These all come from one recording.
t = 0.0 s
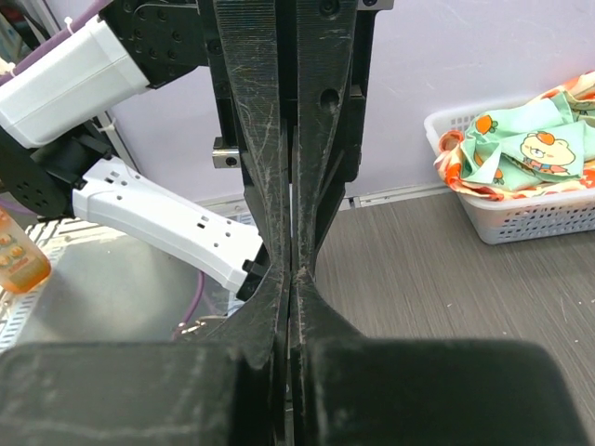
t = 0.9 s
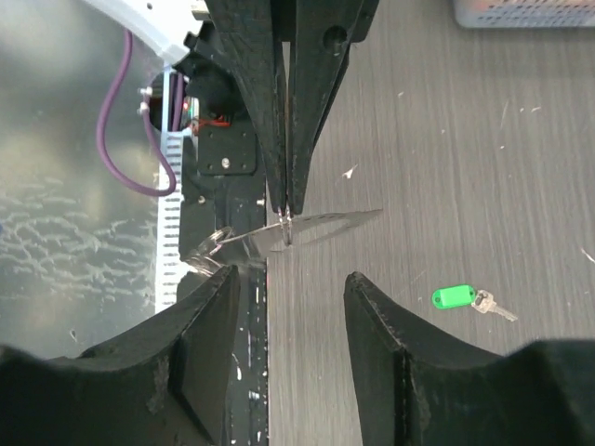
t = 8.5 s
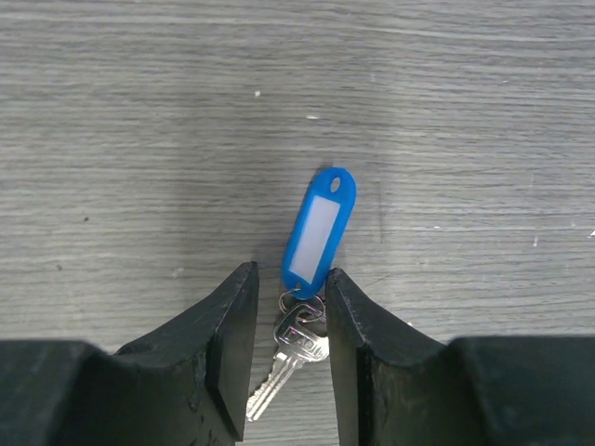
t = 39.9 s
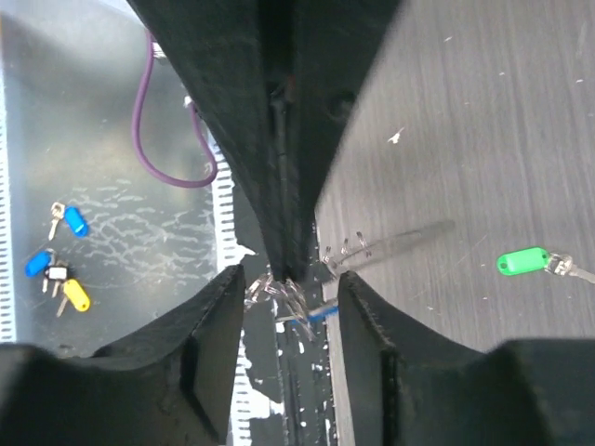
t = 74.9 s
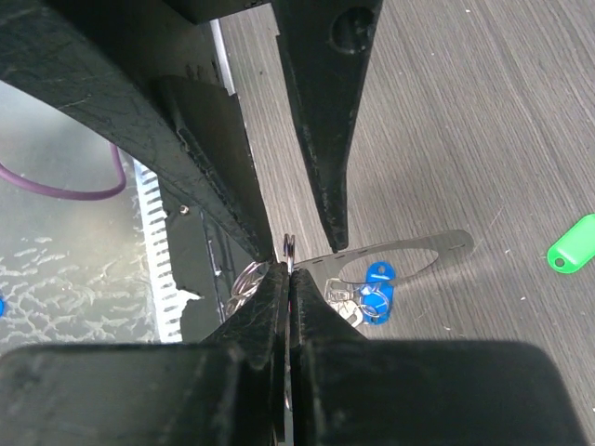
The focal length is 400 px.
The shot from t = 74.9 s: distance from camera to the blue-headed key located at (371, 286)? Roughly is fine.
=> approx. 32 cm
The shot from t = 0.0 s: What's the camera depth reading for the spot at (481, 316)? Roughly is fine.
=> approx. 49 cm
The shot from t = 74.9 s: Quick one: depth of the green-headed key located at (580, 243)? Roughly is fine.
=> approx. 27 cm
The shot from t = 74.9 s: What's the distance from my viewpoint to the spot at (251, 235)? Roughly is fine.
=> approx. 12 cm
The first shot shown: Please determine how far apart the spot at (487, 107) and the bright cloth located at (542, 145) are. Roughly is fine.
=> approx. 13 cm
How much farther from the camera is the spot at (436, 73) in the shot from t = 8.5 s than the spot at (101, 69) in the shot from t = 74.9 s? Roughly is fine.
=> 8 cm
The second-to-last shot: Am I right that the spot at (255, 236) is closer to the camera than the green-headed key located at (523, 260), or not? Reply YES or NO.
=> NO
